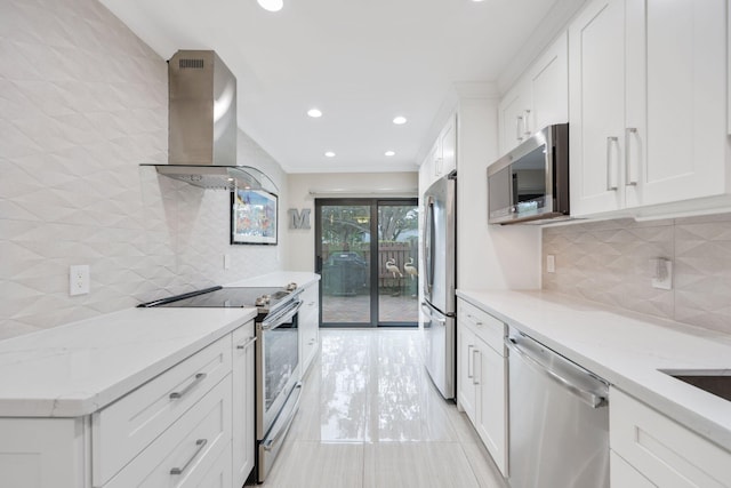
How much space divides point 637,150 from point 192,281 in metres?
2.50

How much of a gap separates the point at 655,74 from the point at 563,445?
1.32 metres

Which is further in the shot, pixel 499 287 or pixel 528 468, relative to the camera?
pixel 499 287

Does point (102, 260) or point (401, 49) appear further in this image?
point (401, 49)

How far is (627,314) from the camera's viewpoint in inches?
56.7

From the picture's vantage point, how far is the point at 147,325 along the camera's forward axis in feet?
4.14

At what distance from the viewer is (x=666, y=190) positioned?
1.00 meters

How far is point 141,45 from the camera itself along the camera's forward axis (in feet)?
5.40

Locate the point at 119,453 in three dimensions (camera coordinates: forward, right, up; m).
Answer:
(0.75, -0.62, -0.53)

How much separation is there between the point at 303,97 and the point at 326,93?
0.21m

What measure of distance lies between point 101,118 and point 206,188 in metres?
0.82

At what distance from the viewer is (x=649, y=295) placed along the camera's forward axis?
1.41 m

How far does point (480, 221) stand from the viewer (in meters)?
2.31

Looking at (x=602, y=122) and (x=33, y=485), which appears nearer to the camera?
(x=33, y=485)

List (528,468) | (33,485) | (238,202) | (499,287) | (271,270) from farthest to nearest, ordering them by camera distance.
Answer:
(271,270) > (238,202) > (499,287) > (528,468) > (33,485)

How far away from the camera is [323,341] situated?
13.2ft

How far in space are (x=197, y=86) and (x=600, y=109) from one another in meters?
2.18

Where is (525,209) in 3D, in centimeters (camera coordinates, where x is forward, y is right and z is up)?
(175, 93, 20)

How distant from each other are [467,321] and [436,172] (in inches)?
63.4

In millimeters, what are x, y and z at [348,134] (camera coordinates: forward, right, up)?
(3299, -182, 1206)

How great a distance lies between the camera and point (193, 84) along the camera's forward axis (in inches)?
73.8

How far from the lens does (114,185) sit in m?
1.46

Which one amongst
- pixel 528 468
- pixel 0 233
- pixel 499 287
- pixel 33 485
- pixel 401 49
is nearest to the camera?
pixel 33 485
